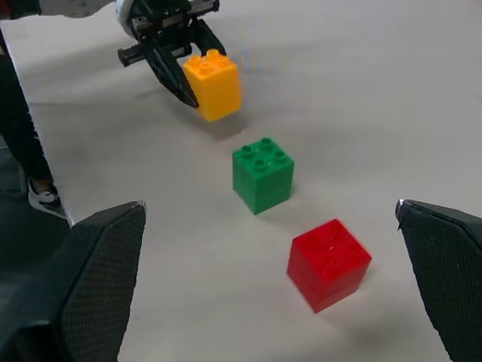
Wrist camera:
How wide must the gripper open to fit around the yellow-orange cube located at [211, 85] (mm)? Close to 35 mm.
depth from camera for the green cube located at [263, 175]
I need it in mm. 229 mm from the camera.
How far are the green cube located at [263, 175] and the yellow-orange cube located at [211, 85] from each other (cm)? About 8.0 cm, straight-line.
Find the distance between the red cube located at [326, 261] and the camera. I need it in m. The camera is 0.185 m from the red cube located at [326, 261].
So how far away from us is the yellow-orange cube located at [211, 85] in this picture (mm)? The yellow-orange cube located at [211, 85] sits about 261 mm away.
